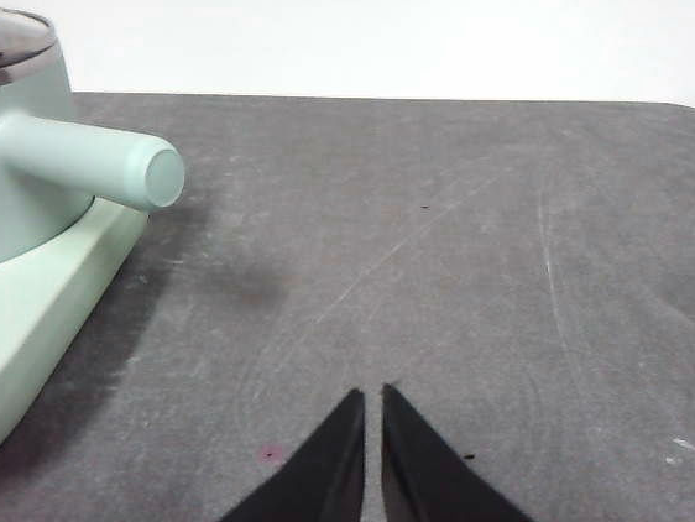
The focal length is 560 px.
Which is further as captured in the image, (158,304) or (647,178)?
(647,178)

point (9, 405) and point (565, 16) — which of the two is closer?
point (9, 405)

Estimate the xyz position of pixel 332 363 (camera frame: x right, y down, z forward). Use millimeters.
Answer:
(-8, 55, 300)

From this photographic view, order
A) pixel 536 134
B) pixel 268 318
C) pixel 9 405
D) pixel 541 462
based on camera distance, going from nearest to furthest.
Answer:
1. pixel 9 405
2. pixel 541 462
3. pixel 268 318
4. pixel 536 134

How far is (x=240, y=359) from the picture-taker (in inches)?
11.86

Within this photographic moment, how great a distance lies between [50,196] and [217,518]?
6.97 inches

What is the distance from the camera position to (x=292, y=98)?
68.1 cm

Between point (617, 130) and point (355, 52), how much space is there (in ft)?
1.019

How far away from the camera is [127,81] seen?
0.687 metres

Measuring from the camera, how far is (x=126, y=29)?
0.657 meters

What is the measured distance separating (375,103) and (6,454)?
0.537 meters

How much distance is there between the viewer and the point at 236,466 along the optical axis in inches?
9.64

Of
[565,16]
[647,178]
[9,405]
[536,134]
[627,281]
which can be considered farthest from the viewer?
[565,16]

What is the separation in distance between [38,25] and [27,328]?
0.162 m

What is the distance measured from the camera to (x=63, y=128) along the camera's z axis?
253 millimetres

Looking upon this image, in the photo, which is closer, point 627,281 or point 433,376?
point 433,376

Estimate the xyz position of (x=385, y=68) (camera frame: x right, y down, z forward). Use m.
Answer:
(0.045, -0.230, 0.672)

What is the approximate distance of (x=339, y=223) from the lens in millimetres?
427

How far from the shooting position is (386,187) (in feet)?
1.579

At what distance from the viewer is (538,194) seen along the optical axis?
0.473m

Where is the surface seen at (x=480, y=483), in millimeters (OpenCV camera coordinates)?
(20, 33, 81)

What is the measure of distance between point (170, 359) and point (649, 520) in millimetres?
239

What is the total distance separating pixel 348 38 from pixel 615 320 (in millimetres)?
468
